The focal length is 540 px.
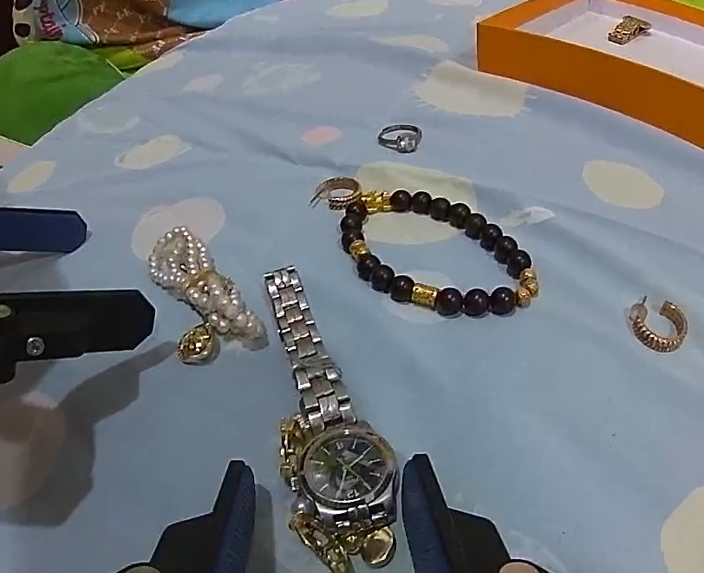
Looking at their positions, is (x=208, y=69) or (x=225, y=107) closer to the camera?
(x=225, y=107)

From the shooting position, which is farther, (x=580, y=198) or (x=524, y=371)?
(x=580, y=198)

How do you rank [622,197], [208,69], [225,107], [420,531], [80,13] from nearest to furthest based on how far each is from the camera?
[420,531] → [622,197] → [225,107] → [208,69] → [80,13]

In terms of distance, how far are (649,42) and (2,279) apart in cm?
43.8

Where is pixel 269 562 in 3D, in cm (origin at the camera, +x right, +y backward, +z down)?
(-1.9, -11.3, 6.4)

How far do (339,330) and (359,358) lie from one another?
13 mm

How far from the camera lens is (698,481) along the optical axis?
0.109m

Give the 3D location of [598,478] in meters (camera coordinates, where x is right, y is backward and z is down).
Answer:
(0.061, -0.116, 0.045)

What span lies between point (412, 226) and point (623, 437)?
10.5cm

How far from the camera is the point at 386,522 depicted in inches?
4.53

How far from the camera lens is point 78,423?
14.9cm

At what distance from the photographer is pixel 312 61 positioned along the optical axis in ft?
1.076

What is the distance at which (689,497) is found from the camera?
107mm

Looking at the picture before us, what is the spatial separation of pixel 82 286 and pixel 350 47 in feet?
0.783

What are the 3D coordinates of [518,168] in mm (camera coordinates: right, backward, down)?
(69, -211, -49)

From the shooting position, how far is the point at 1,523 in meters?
0.125

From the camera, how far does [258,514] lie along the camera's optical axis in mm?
122

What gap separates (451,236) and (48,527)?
6.32 inches

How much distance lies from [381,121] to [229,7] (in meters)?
0.473

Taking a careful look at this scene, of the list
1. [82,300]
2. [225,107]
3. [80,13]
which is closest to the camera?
[82,300]

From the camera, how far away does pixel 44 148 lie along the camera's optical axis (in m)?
0.312

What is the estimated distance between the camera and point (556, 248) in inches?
6.88

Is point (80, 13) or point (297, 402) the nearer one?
point (297, 402)
